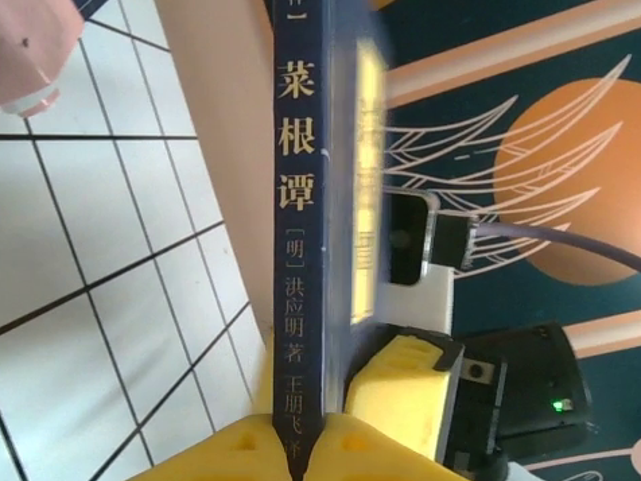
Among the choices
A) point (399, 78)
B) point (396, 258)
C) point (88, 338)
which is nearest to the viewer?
point (396, 258)

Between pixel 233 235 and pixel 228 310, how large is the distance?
118 millimetres

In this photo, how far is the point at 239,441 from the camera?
0.081m

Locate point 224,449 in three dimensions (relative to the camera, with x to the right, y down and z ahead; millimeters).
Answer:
(-14, 31, 77)

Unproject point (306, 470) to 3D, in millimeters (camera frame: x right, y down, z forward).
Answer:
(-2, 33, 75)

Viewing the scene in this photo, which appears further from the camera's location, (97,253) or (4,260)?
(97,253)

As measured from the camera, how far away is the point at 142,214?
1.412 feet

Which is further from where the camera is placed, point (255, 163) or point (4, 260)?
point (255, 163)

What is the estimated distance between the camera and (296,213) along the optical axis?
0.085 metres

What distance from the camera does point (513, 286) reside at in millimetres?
651

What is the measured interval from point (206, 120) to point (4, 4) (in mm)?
387

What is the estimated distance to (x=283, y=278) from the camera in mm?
86

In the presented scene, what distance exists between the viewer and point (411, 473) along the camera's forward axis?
0.234ft

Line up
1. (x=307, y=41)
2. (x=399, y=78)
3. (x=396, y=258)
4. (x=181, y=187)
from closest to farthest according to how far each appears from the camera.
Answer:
1. (x=307, y=41)
2. (x=396, y=258)
3. (x=181, y=187)
4. (x=399, y=78)

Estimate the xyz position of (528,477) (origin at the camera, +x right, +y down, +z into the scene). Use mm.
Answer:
(140, 160, 362)

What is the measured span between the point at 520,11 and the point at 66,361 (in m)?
0.571

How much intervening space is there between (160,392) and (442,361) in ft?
0.869

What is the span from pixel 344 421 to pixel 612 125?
630 mm

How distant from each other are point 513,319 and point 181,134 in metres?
0.448

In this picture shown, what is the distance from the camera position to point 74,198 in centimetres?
34.5

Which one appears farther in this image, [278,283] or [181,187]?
[181,187]

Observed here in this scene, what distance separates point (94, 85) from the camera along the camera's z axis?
41.0 cm

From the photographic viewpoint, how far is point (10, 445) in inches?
9.55
